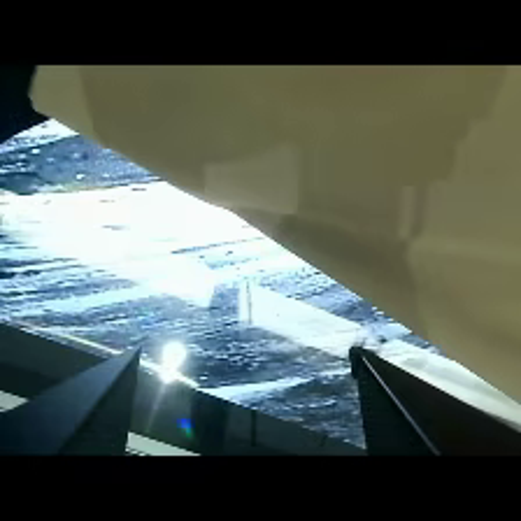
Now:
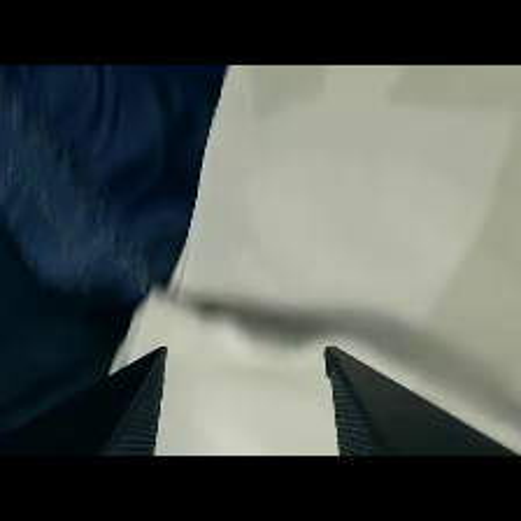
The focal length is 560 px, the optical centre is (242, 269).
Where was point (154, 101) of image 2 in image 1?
out of view
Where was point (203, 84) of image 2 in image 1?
out of view
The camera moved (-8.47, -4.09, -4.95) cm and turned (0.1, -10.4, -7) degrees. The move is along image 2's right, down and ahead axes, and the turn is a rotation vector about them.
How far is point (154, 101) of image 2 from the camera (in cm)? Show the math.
In image 1: out of view, so can't triangulate
Estimated depth ≈ 24.7 cm
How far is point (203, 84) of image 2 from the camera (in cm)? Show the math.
In image 1: out of view, so can't triangulate
Estimated depth ≈ 24.4 cm
